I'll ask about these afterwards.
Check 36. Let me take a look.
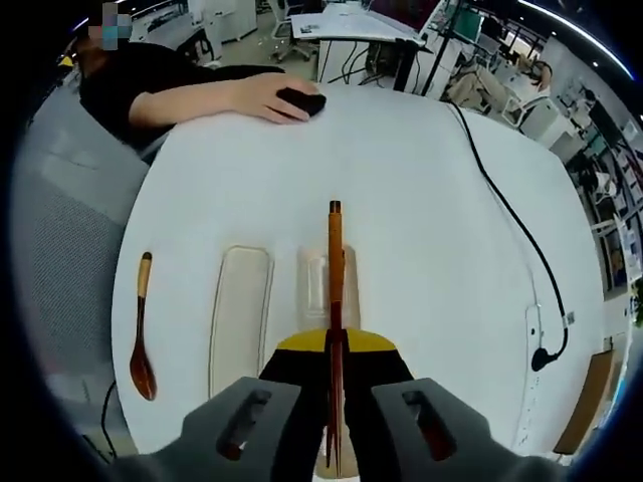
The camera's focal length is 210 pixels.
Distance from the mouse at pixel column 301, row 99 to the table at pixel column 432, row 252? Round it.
28 centimetres
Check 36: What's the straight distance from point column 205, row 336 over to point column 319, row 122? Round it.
32 centimetres
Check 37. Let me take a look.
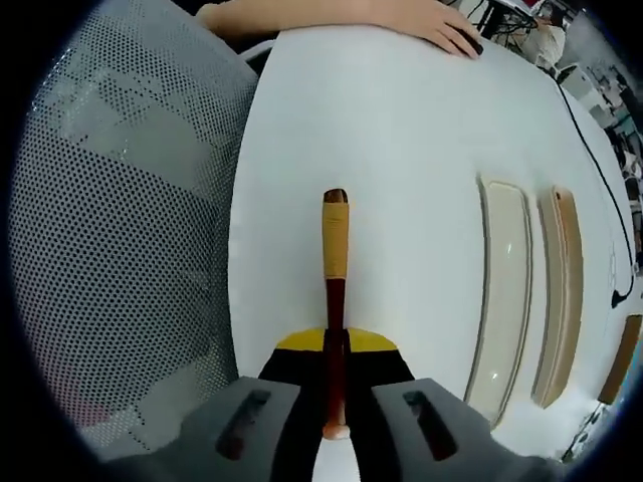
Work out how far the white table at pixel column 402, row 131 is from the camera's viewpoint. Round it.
15 centimetres
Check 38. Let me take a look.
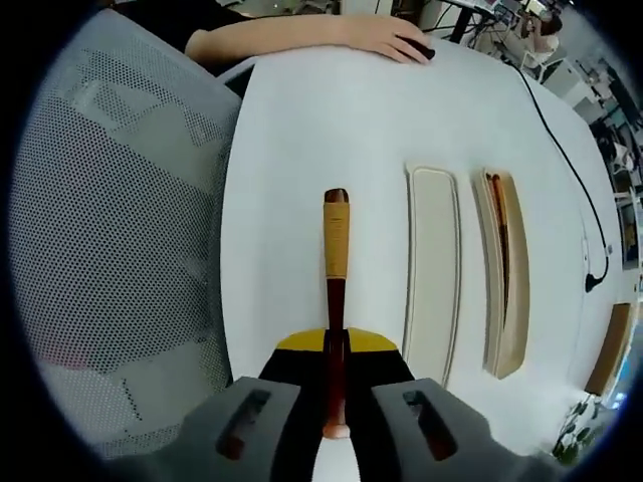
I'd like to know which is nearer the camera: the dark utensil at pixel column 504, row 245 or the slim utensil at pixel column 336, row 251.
the slim utensil
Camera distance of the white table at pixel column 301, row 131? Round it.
21 centimetres
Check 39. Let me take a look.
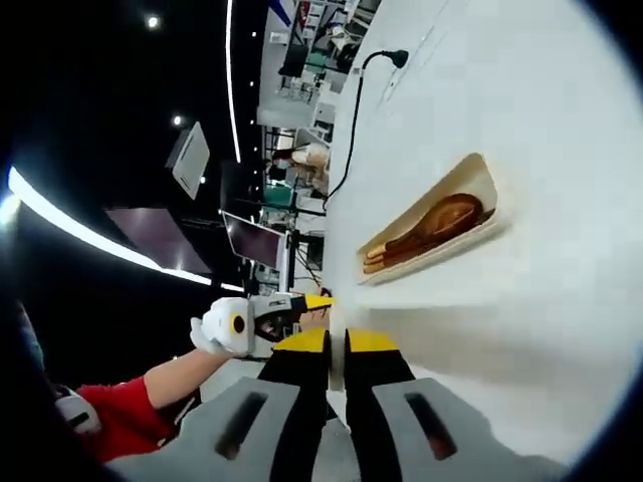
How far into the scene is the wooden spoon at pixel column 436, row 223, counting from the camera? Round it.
16 centimetres
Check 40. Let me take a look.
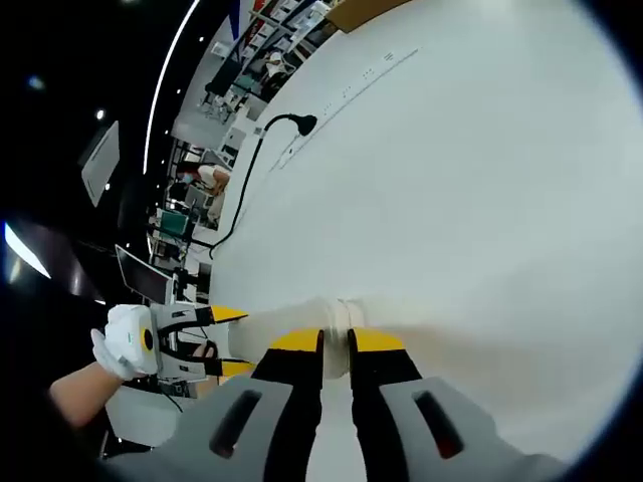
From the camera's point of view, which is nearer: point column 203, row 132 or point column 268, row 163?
point column 268, row 163
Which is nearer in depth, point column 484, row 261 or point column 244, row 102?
point column 484, row 261
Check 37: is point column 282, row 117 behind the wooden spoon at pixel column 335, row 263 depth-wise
yes
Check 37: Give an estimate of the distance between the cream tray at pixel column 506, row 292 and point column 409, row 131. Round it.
15 centimetres
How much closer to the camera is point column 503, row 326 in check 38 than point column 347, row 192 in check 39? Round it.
36 centimetres
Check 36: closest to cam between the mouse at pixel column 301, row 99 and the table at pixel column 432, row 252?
the table
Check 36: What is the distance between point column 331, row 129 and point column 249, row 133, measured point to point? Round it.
12 centimetres
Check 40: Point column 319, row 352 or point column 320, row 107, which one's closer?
point column 319, row 352
